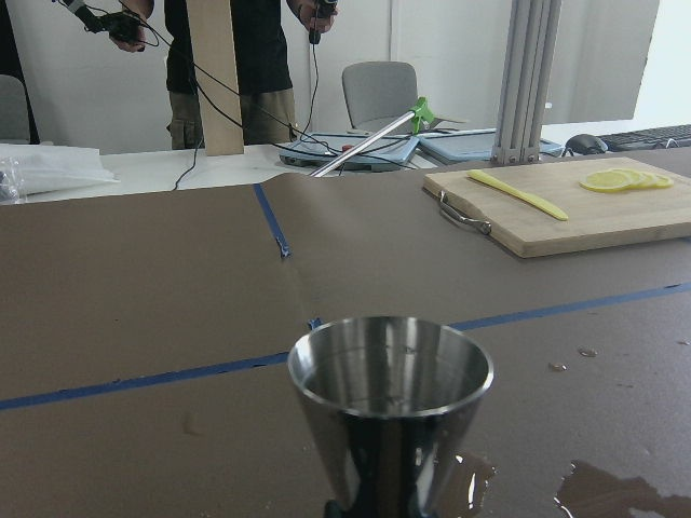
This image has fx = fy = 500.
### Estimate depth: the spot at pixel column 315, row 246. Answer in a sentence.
The range from the camera to the spot at pixel column 315, row 246 is 0.502 m.

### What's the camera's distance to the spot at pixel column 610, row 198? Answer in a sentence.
The camera sees the spot at pixel column 610, row 198 at a depth of 0.577 m.

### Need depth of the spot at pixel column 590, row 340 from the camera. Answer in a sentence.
The spot at pixel column 590, row 340 sits 0.355 m from the camera.

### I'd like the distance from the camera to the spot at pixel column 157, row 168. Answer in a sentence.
The range from the camera to the spot at pixel column 157, row 168 is 1.136 m.

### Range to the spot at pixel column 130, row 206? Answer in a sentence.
In this image, the depth of the spot at pixel column 130, row 206 is roughly 0.610 m.

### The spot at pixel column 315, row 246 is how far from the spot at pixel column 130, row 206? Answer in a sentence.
The actual distance between the spot at pixel column 130, row 206 and the spot at pixel column 315, row 246 is close to 0.261 m.

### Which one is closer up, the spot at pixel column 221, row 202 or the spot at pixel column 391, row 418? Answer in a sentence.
Checking the spot at pixel column 221, row 202 against the spot at pixel column 391, row 418, the one with less depth is the spot at pixel column 391, row 418.

